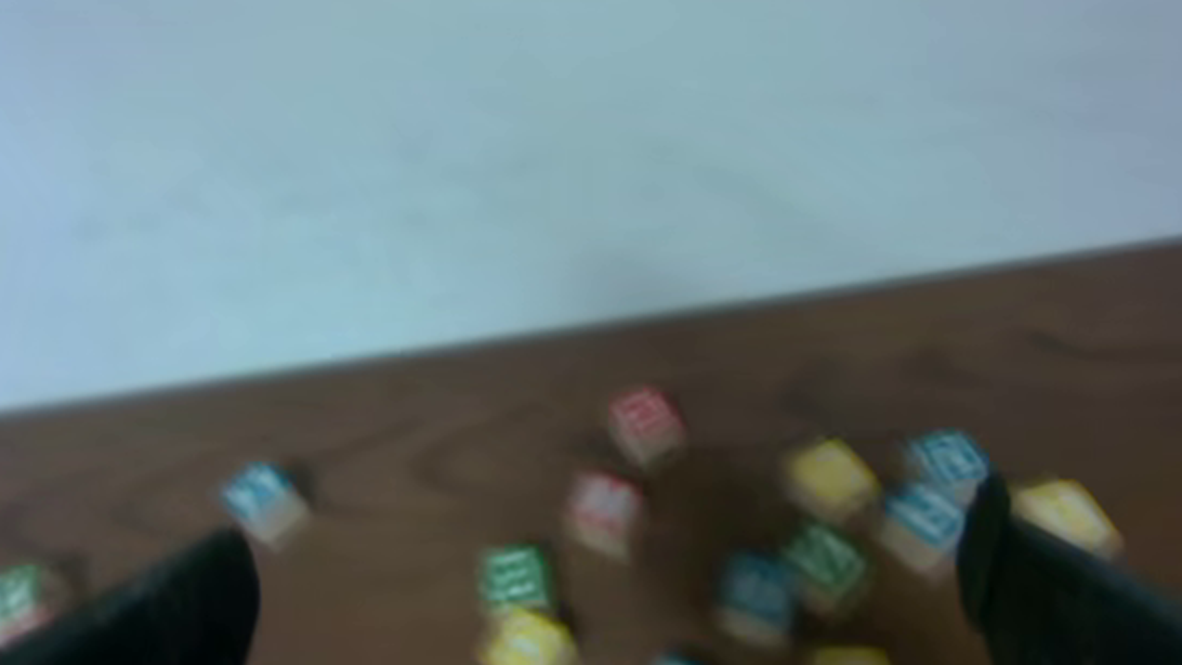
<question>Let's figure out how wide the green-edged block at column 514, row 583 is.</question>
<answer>35 millimeters</answer>
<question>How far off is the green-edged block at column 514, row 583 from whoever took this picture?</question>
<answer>359 millimeters</answer>
